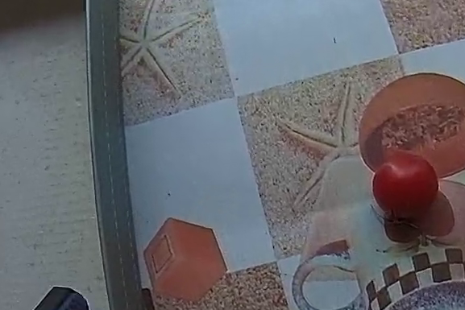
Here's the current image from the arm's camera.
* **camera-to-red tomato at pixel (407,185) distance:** 7 inches.
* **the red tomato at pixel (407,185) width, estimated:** 1 inch.
